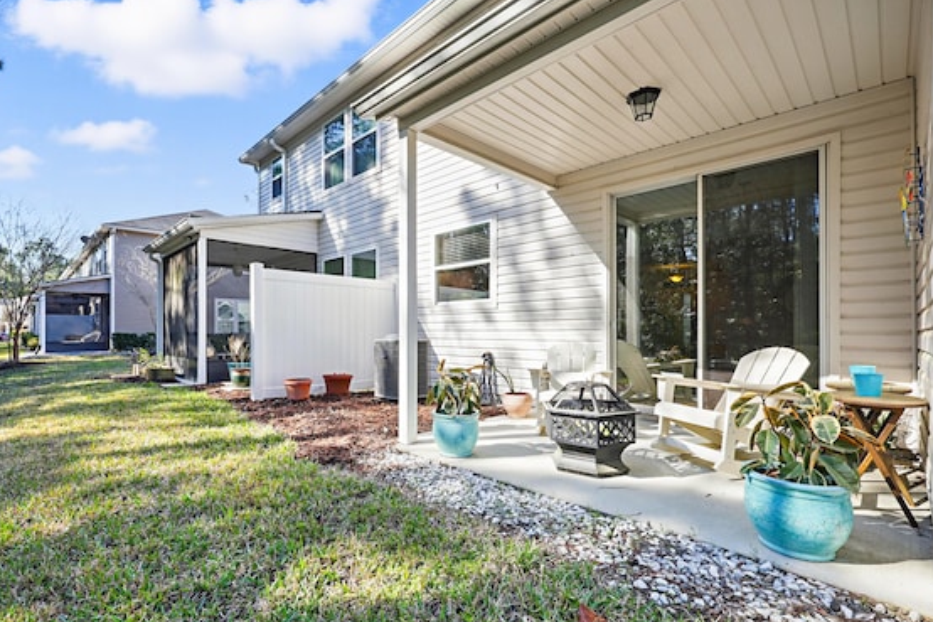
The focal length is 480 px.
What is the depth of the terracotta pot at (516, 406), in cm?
540.8
